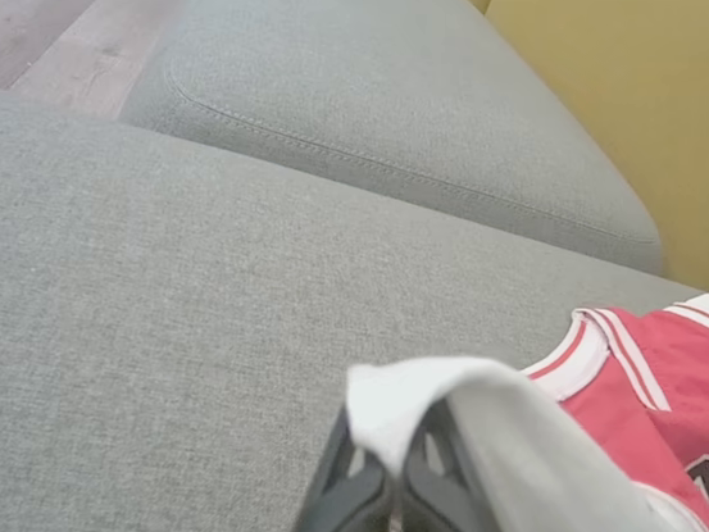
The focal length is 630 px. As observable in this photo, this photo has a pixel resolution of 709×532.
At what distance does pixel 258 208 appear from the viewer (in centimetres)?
33.9

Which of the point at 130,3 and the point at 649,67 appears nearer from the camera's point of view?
the point at 649,67

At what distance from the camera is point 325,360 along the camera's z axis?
244 mm

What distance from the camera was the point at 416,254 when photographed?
0.35 meters

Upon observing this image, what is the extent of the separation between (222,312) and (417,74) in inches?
19.95

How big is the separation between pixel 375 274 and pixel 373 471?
23.4 cm

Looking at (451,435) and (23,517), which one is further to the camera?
(23,517)

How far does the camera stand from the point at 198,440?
0.20m

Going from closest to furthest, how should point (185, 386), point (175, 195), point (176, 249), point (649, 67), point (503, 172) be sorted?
point (185, 386) → point (176, 249) → point (175, 195) → point (503, 172) → point (649, 67)

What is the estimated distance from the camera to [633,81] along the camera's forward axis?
87.8 centimetres

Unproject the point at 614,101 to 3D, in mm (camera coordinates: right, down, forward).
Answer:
(375, -236, 912)

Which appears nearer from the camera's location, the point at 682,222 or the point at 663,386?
the point at 663,386

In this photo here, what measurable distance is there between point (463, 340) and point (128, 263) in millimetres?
146

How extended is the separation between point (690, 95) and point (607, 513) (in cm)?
78.9

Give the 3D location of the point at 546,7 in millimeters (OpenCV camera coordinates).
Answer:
(363, -484, 1216)

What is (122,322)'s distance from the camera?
0.753ft

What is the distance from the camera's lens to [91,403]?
19.6 centimetres

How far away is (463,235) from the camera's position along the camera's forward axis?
0.40 m

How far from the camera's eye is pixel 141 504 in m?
0.17

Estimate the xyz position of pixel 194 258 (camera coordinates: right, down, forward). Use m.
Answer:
(-0.068, -0.003, 0.275)

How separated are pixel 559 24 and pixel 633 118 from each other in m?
0.37

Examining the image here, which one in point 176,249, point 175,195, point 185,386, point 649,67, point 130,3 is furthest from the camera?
point 130,3

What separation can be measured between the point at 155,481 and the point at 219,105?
416 mm
